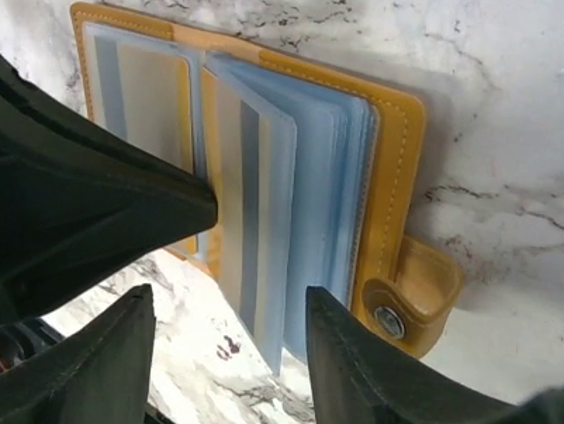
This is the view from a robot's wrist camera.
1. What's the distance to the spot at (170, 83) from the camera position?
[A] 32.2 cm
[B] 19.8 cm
B
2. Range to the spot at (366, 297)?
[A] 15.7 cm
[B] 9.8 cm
A
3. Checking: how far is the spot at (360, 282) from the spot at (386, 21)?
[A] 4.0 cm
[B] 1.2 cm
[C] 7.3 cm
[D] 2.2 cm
C
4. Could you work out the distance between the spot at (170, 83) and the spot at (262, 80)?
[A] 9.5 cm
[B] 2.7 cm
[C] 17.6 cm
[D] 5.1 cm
D
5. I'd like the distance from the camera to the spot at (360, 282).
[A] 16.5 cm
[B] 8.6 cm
A
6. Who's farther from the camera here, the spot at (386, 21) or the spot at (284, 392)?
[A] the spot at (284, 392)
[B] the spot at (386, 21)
A
